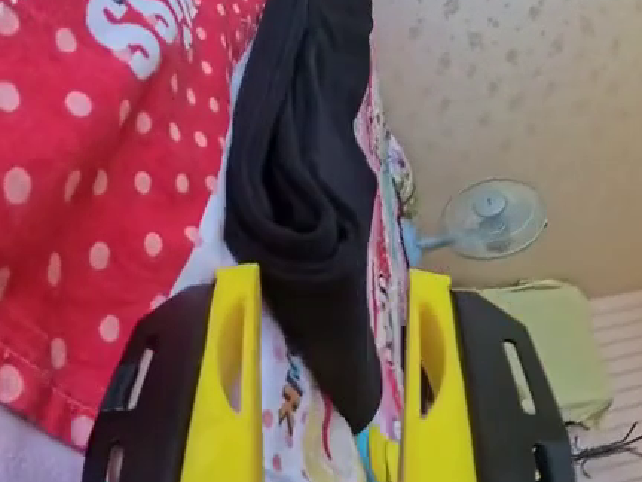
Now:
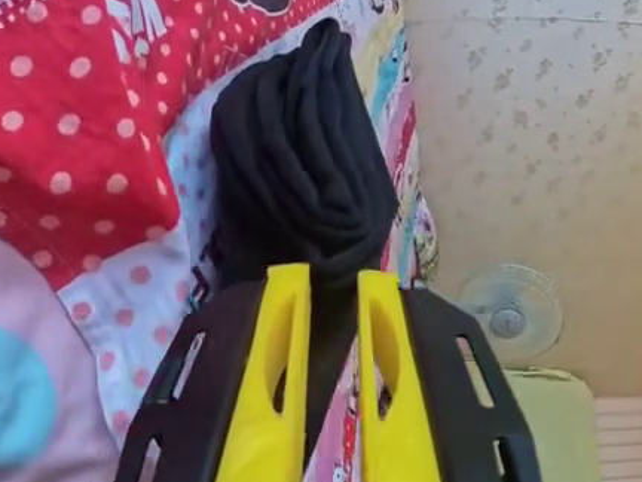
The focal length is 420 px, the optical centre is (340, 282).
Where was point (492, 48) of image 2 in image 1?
out of view
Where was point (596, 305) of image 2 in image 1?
[575, 210]
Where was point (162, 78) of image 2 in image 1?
[207, 67]
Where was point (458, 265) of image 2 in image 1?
[435, 194]
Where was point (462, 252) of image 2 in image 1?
[438, 181]
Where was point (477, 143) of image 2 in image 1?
[436, 72]
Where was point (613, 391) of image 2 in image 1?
[603, 290]
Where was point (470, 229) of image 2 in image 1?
[442, 158]
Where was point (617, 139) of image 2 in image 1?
[573, 46]
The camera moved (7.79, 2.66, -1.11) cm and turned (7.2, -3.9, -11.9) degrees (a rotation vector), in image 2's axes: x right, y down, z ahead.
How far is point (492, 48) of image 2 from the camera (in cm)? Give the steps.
Match in image 1: out of view, so can't triangulate
Estimated depth ≈ 129.3 cm
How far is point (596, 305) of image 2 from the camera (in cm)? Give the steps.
Match in image 1: (575, 210)
Lens distortion: too large to triangulate
Estimated depth ≈ 193.7 cm
